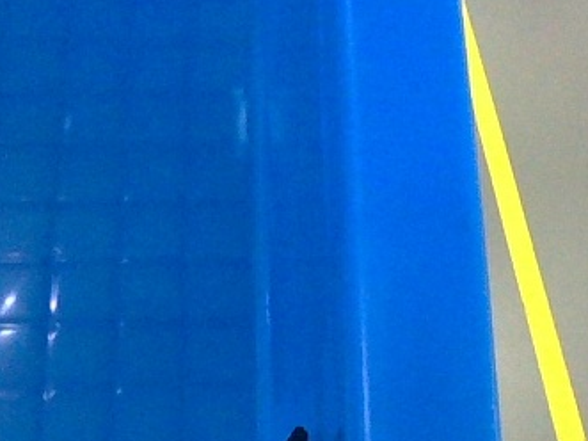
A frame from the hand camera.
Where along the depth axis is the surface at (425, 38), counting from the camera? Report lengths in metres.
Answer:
Maybe 0.08 metres.
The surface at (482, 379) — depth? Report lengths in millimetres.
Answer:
About 71 millimetres from the camera.
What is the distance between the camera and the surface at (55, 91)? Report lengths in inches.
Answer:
The depth is 10 inches.
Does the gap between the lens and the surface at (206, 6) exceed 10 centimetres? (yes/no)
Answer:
Yes.
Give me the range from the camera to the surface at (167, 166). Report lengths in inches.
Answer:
Roughly 10 inches from the viewpoint.
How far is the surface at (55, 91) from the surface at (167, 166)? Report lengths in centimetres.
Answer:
It comes to 5 centimetres.
